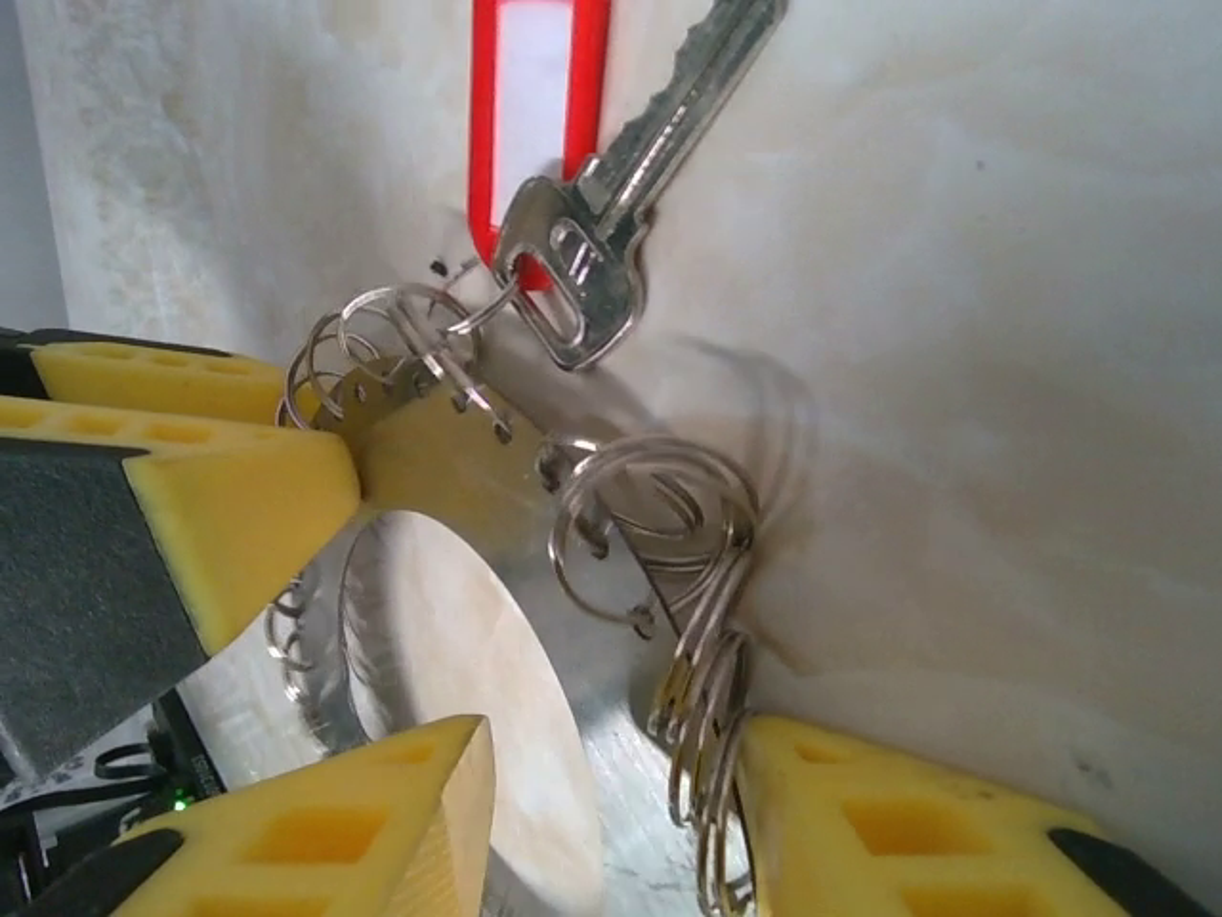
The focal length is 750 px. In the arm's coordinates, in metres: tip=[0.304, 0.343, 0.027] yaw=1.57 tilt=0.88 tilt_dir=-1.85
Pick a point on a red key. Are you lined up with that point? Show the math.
Red key: at (537, 48)
Going straight down, the gripper lands at: (666, 724)
Offset right in the image ≈ -0.026 m
Offset up in the image ≈ 0.086 m
Image right, in the arm's axes = (cos(yaw), sin(yaw)) = (cos(1.57), sin(1.57)) = (0.001, 1.000)
Image up, in the arm's axes = (-sin(yaw), cos(yaw)) = (-1.000, 0.001)
Move = offset right * image right + offset up * image up = -0.026 * (0.001, 1.000) + 0.086 * (-1.000, 0.001) = (-0.086, -0.026) m
Goal = tip + move = (0.304, 0.343) + (-0.086, -0.026) = (0.218, 0.317) m
Distance to move = sqrt((-0.086)^2 + (-0.026)^2) = 0.090 m
Lined up (within 0.02 m)? 0.090 >= 0.02, so no
